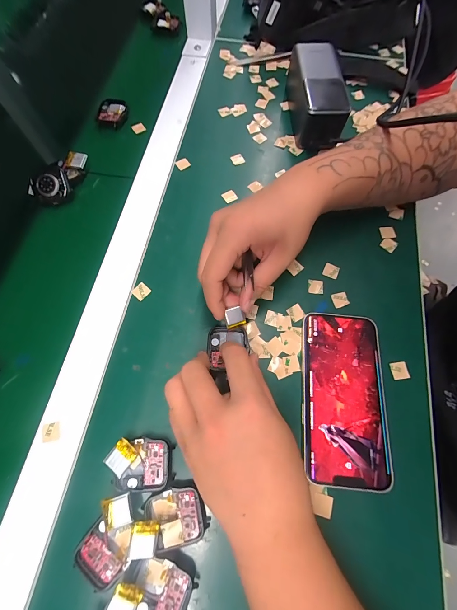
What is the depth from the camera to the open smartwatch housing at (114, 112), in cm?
36.9
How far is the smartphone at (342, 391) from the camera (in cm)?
24.3
